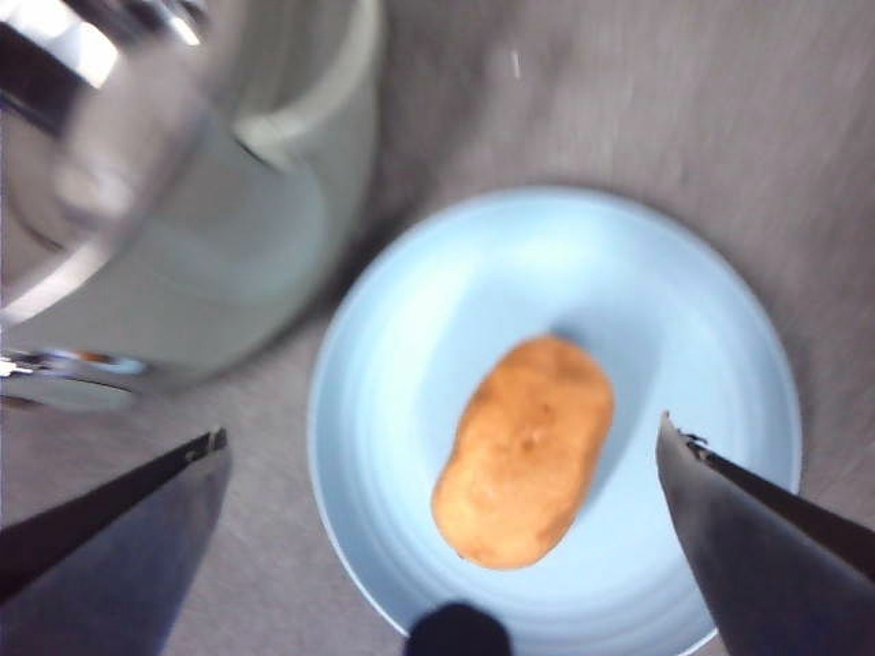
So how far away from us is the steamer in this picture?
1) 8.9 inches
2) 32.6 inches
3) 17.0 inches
1)
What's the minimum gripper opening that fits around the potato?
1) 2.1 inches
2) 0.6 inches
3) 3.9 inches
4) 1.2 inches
1)
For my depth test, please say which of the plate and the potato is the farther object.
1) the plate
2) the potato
1)
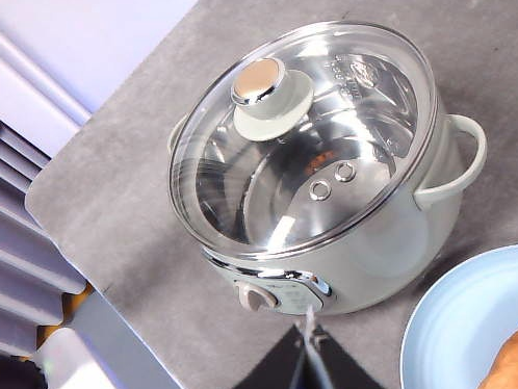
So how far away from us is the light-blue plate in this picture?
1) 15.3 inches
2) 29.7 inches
1)
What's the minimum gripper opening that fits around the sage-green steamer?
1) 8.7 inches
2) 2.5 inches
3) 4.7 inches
1)
